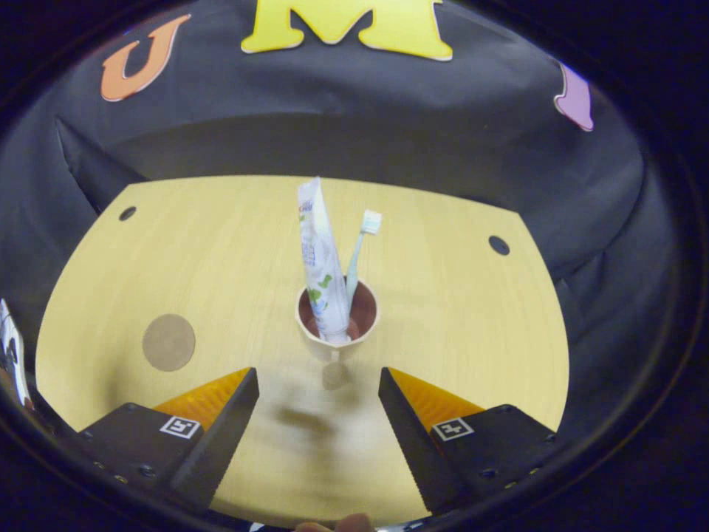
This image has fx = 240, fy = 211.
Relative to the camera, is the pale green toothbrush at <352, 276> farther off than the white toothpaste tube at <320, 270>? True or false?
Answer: True.
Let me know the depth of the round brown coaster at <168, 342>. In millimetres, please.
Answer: 231
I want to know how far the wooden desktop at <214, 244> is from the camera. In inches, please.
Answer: 13.8
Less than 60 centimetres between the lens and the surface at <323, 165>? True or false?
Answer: True.
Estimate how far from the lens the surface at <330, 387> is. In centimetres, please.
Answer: 24.3
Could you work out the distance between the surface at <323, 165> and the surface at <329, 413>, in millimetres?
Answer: 500
